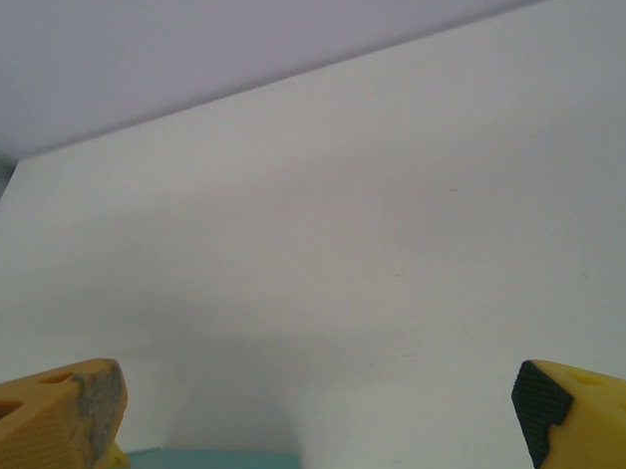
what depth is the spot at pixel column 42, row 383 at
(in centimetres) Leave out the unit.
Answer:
7.8
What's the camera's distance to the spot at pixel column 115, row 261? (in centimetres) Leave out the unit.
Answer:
51.9
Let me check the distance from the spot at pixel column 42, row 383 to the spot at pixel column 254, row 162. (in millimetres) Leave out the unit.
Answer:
436
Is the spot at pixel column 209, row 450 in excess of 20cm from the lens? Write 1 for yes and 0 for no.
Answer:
1
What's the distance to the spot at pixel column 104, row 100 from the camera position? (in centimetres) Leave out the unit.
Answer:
61.4
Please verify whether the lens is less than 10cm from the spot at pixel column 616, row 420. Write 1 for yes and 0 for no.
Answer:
1
